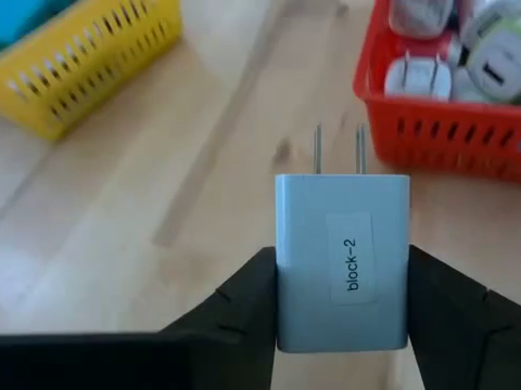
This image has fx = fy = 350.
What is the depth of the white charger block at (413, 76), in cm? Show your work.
Actual span ~ 2.8 cm
Edges: (387, 74), (452, 80)
Apparent span = sqrt((452 - 387)**2 + (80 - 74)**2) = 65 px
Depth = focal length * actual span / apparent span = 350 * 2.8 / 65 = 15.1 cm
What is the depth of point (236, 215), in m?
0.173
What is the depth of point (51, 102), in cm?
20.3
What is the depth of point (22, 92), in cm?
18.9
